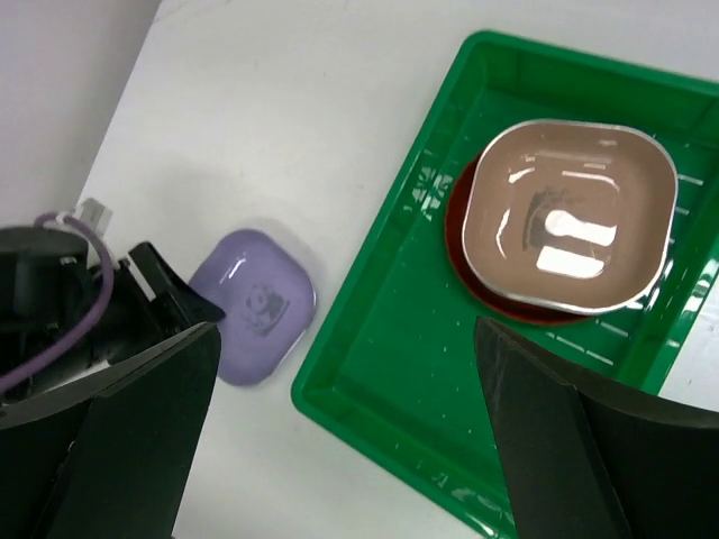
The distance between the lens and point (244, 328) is 479mm.
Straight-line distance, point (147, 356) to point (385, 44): 468mm.
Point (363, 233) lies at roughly 454mm from the camera.
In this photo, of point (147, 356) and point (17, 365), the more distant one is point (17, 365).
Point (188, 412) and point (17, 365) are 237mm apart.
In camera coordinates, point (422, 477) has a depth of 342mm.
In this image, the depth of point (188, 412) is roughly 121mm.
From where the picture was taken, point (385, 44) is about 483mm away.
